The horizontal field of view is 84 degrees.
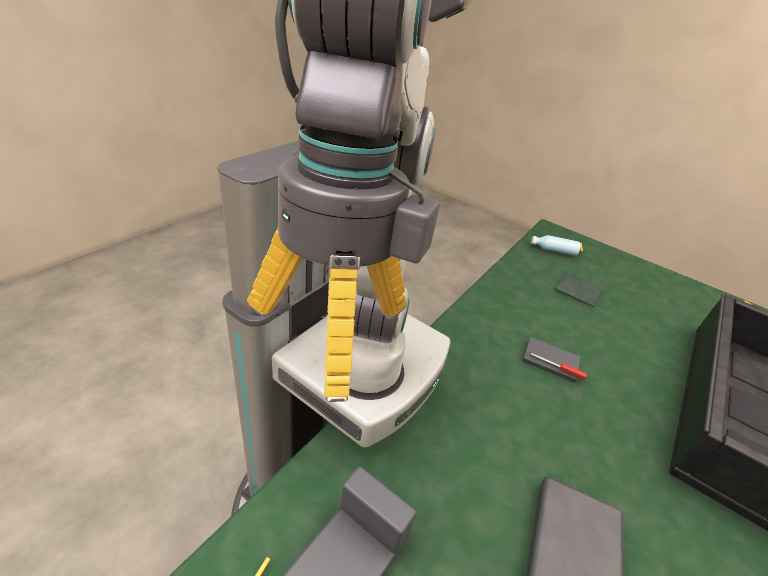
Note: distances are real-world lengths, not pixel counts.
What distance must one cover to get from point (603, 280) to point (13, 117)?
8.606 feet

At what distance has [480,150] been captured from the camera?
3.362 metres

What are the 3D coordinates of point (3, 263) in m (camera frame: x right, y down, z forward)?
(-1.919, -0.124, 2.167)

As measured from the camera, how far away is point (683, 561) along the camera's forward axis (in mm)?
838

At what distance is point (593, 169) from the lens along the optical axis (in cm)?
294.1

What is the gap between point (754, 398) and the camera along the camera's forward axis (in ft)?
3.817

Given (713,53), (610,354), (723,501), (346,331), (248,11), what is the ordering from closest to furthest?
(346,331)
(723,501)
(610,354)
(713,53)
(248,11)

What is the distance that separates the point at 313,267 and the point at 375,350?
0.218m

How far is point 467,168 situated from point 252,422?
2973 millimetres

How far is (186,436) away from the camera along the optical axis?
1.681 metres

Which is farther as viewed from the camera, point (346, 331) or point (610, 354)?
point (610, 354)

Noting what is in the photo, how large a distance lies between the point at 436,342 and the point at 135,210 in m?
2.386

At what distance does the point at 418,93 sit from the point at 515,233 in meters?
3.121

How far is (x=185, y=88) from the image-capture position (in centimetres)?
251.2

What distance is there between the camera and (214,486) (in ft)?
5.066

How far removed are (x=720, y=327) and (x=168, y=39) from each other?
2786 mm

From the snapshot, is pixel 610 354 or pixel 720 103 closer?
pixel 610 354

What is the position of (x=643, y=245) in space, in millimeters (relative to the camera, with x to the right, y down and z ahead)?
(1790, -293, 2964)

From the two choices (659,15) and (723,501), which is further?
(659,15)

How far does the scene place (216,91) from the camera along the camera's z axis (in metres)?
2.677

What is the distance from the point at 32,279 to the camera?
226.2 centimetres

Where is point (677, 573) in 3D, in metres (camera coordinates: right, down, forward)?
(0.560, 0.545, 0.820)

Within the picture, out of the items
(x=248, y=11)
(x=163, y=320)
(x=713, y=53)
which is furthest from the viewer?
(x=248, y=11)
